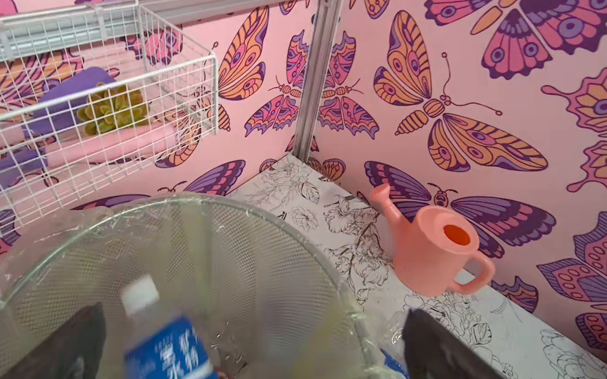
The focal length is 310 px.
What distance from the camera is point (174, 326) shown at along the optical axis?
26.1 centimetres

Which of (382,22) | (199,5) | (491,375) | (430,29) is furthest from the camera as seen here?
(382,22)

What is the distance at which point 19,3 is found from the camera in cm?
24.5

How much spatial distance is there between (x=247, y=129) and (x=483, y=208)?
47.3cm

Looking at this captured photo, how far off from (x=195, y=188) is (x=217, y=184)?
5.9 cm

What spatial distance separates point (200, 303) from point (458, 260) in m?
0.40

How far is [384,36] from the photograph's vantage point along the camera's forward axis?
60.4 cm

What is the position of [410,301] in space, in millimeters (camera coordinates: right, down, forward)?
(178, 177, 600)

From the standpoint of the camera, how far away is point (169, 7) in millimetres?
330

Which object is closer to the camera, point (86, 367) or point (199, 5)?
point (86, 367)

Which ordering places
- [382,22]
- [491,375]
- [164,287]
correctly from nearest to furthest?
[491,375] → [164,287] → [382,22]

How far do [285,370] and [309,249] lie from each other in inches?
6.08

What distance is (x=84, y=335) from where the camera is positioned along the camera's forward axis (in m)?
0.08

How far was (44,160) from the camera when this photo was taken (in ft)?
0.66

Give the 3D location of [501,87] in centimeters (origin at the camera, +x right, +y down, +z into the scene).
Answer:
(30.9, -15.7, 53.5)

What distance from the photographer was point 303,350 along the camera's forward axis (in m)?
0.31

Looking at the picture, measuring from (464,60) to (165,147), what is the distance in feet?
1.69

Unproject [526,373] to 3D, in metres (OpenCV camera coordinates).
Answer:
(0.326, 0.253, 0.560)

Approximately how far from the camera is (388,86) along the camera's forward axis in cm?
64.4

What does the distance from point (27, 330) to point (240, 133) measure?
470 millimetres

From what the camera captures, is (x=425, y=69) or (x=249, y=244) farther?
(x=425, y=69)

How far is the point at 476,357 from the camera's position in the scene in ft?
0.28

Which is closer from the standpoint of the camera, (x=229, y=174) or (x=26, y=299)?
(x=26, y=299)
